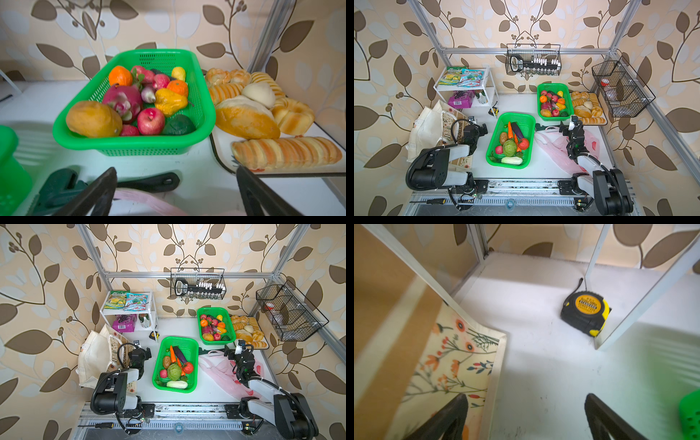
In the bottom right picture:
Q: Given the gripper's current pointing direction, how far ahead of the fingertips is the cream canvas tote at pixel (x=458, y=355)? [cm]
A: Depth-wise, along the approach, the cream canvas tote at pixel (x=458, y=355) lies in front of the fingers by 4.1 centimeters.
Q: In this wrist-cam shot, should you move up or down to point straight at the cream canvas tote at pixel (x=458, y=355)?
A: In my own camera frame, to point at the cream canvas tote at pixel (x=458, y=355) I have to go up.
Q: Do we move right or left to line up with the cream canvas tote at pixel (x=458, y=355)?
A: The cream canvas tote at pixel (x=458, y=355) lies to the gripper's left.
